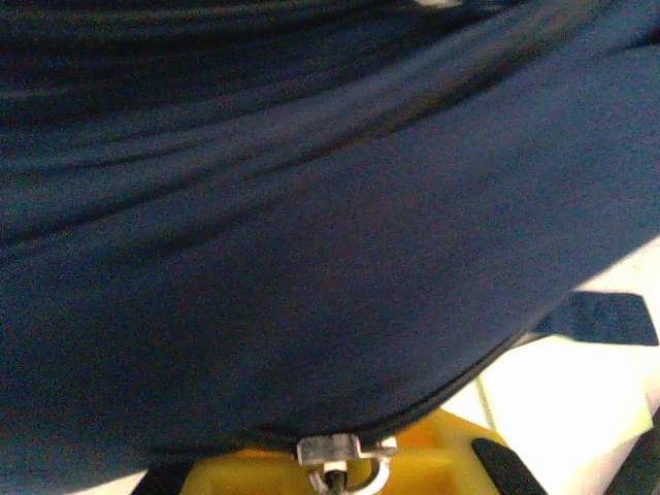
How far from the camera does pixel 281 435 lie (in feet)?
0.234

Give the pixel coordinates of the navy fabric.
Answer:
[309,259]

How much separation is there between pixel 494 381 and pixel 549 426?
3.0 cm

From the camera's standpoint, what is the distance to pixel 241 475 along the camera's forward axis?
0.194 feet

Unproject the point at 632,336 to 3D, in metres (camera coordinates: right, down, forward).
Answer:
(0.137, 0.041, 0.183)

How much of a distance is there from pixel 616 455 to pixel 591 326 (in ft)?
0.175

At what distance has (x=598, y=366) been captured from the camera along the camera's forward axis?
0.578 ft

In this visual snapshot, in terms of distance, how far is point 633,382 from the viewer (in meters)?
0.180

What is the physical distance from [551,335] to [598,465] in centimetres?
5.5

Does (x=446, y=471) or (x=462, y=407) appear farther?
(x=462, y=407)

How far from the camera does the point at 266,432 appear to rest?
0.071 meters

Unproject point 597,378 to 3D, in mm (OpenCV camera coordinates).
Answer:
(116, 57, 175)

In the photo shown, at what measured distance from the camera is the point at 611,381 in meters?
0.176

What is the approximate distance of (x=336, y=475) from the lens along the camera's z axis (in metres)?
0.059

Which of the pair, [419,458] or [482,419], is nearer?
[419,458]

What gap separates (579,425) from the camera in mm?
167
